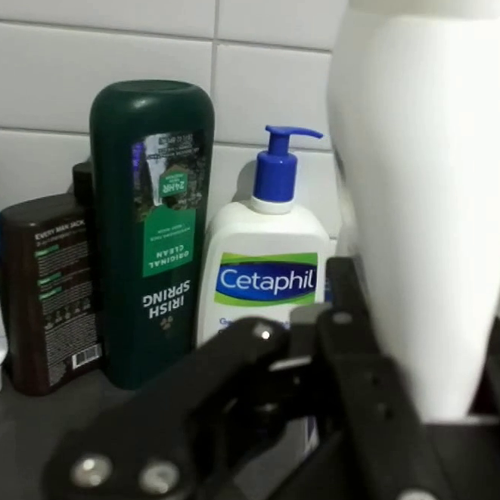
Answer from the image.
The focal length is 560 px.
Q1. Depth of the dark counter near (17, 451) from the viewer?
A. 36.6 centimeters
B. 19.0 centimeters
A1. A

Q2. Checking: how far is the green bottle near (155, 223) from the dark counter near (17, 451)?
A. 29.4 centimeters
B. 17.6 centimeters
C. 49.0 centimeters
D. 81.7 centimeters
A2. B

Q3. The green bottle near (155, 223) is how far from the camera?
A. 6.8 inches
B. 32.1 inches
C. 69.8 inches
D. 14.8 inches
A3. D

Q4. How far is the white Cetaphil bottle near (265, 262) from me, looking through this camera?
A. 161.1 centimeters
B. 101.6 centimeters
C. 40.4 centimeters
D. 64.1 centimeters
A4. C

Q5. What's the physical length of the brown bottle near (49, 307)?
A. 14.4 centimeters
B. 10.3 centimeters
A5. A

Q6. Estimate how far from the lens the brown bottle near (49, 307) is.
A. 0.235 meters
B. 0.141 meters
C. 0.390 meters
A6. C

